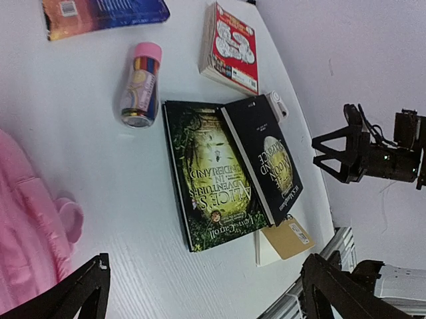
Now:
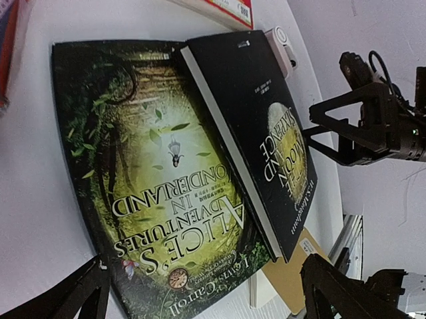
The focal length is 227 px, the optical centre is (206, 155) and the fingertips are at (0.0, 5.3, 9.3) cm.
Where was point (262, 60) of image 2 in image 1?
[262, 112]
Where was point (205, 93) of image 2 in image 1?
[231, 129]
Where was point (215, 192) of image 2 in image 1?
[235, 177]
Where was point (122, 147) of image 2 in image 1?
[195, 149]
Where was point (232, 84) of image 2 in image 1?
[244, 125]
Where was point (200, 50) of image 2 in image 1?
[229, 108]
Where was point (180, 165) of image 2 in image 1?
[219, 161]
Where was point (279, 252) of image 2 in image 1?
[272, 220]
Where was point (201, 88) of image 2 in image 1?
[230, 126]
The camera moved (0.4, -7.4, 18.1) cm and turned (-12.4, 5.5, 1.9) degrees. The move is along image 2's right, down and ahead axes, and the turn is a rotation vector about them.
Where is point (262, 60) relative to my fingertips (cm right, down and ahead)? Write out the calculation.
Match in image 1: (262, 112)
Lens distortion: too large to triangulate
Estimated depth ≈ 21.9 cm
Right of the camera ≈ 5.9 cm
Down from the camera ≈ -10.1 cm
Offset = (right, down, depth) - fingertips = (5.9, -10.1, 21.9) - (0.0, 5.3, 9.3) = (5.9, -15.4, 12.6) cm
Is that point where the fingertips would close? no
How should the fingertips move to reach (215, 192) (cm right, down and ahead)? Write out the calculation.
Match in image 1: (235, 177)
Lens distortion: small
Corrected for the turn = (235, 177) rotated by (12.4, -5.5, -1.9) degrees = (213, 127)
Shift in y = 127 - 192 = -65 px
Pixels from centre = 127 - 155 = -28 px
Depth = (focal length · move down - pixels from centre · move ahead) / shift = (227 · (-7.4) - (-28) · 18.1) / (-65) = (-1679.8 - (-506.8)) / (-65) = -1173 / (-65) = 18.0 cm
Right of the camera = (x - centre x) · depth / focal length = (215 - 206) · 18.0 / 227 = 0.7 cm
Down from the camera = (y - centre y) · depth / focal length = (192 - 155) · 18.0 / 227 = 2.9 cm
Offset = (right, down, depth) - fingertips = (0.7, 2.9, 18.0) - (0.0, 5.3, 9.3) = (0.7, -2.4, 8.7) cm
Is that point where the fingertips would close? no
